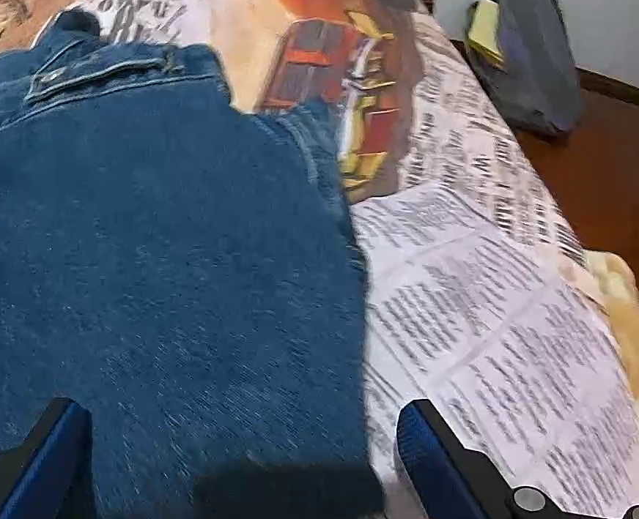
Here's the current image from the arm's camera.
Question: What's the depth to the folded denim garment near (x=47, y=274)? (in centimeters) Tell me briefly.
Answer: 13.2 cm from the camera.

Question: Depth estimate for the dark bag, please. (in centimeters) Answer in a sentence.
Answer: It's about 105.2 cm away.

